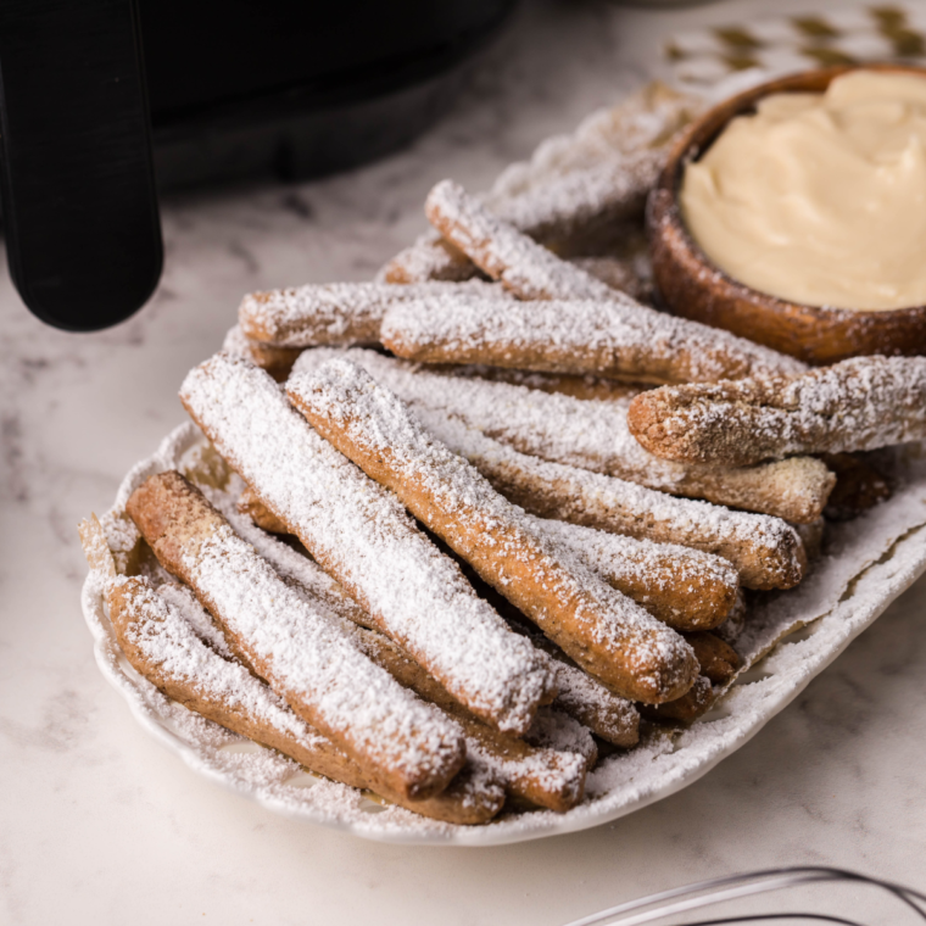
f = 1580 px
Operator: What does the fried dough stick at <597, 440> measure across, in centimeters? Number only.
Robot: 1.5
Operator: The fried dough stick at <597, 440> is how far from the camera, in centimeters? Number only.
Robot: 33.6
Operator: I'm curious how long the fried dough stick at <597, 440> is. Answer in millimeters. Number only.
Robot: 115
